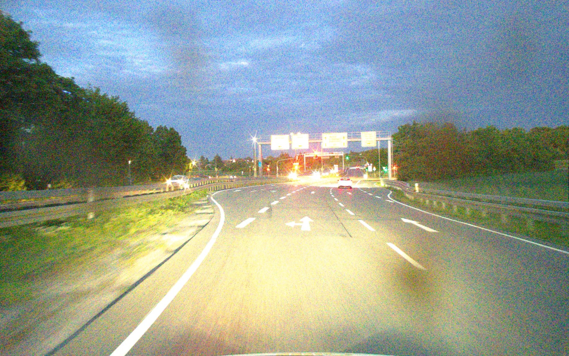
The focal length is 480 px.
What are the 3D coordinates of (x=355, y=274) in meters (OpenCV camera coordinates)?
(1.04, 1.48, 7.48)

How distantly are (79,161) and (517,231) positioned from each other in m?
39.3

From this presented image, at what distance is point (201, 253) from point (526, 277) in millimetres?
5681

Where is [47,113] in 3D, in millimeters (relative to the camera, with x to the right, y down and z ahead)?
(-16795, -4092, 33298)

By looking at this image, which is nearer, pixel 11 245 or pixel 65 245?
pixel 11 245

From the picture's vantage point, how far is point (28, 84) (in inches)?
1228

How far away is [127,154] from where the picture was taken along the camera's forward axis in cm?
5237

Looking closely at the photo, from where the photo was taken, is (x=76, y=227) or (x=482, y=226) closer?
(x=76, y=227)

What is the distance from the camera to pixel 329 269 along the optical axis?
7.91 m

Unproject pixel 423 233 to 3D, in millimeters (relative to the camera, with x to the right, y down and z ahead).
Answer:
(3672, 1519, 13056)

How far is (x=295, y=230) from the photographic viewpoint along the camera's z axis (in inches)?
528

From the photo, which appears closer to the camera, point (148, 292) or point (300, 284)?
point (148, 292)

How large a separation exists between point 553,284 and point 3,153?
115ft

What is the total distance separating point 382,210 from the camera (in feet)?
74.2

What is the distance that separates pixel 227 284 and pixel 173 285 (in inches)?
29.5

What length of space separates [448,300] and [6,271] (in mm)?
6650

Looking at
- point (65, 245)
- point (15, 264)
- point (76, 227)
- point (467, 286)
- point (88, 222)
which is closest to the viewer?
point (467, 286)

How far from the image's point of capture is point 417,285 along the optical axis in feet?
22.0

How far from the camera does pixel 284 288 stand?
258 inches

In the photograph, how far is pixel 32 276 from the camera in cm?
707

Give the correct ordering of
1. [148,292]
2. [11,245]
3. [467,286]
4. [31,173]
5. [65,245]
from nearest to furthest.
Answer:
[148,292]
[467,286]
[11,245]
[65,245]
[31,173]

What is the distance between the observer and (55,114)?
33894mm

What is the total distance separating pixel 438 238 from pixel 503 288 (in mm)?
5485
